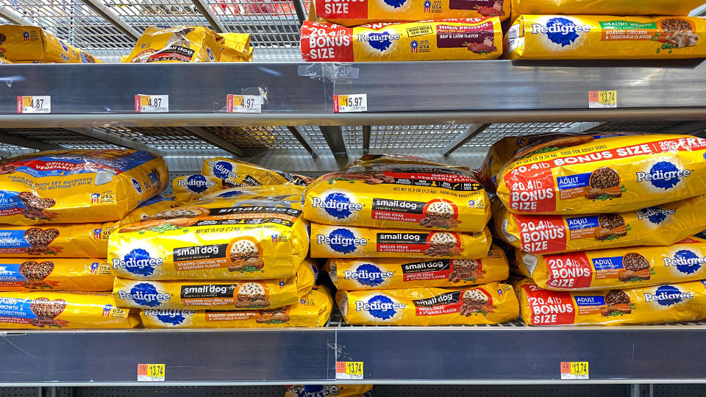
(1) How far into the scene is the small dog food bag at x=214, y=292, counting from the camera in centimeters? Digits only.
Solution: 81.2
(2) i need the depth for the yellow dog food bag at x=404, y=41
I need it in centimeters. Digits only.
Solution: 76.7
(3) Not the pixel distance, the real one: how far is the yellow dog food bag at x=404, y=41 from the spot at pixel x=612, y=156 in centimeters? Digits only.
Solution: 45.5
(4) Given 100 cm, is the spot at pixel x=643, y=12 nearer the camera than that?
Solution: yes
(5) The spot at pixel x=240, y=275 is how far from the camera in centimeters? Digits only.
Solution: 80.6
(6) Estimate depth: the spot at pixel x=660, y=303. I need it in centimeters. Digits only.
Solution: 83.6
